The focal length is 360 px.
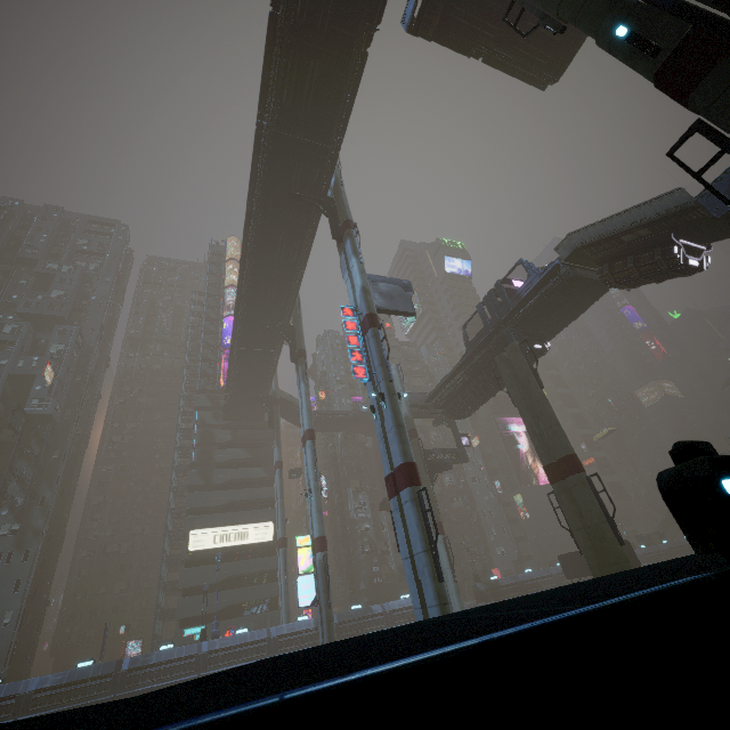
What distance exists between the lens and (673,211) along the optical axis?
17328 mm

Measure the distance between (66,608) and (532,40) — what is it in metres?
89.2

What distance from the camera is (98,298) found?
63156mm

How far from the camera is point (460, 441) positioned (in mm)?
39875

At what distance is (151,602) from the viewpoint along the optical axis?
6181cm

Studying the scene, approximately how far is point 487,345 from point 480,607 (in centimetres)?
2900

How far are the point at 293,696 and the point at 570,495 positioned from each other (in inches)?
936

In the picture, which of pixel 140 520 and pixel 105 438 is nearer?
pixel 140 520

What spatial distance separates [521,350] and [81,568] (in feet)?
253

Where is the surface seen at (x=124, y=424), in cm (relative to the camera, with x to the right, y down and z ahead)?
(-5020, 1252, 7631)

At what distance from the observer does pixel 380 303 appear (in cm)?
2428

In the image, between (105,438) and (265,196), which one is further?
(105,438)

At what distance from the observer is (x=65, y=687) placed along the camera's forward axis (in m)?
28.1

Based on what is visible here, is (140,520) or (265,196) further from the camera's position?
(140,520)

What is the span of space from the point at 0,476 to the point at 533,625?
2731 inches

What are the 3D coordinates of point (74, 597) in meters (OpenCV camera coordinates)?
(-46.97, 37.56, 59.06)

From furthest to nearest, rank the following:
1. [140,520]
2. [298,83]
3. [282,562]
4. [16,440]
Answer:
[140,520]
[16,440]
[282,562]
[298,83]

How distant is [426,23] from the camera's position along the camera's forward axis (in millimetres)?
20500

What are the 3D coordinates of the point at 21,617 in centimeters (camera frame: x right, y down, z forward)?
(-3657, 2687, 3881)

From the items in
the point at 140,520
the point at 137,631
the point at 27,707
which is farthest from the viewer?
the point at 140,520

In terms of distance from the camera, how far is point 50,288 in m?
59.5

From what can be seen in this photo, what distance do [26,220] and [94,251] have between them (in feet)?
41.7

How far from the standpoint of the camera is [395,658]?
0.89 meters
